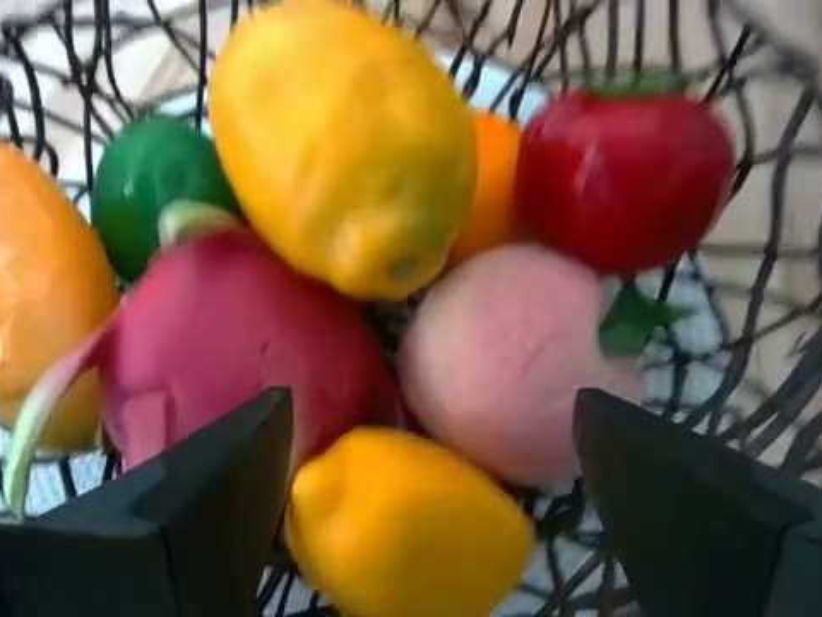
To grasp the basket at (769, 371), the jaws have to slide right.
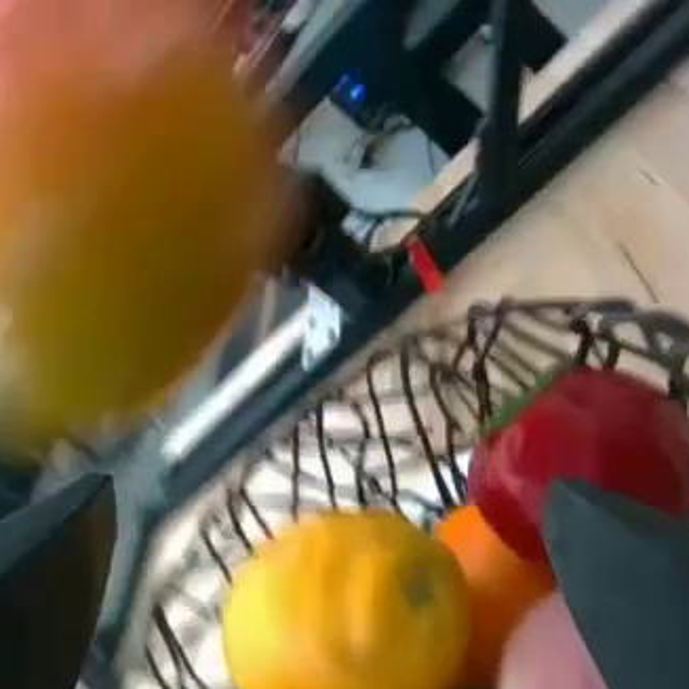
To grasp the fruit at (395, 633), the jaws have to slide right.
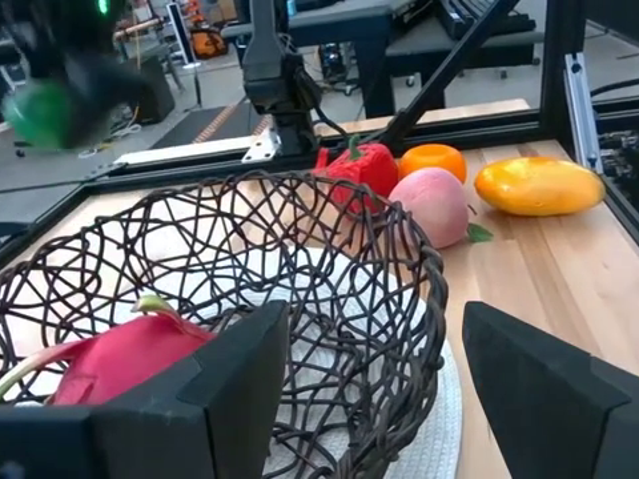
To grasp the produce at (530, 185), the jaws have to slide right.
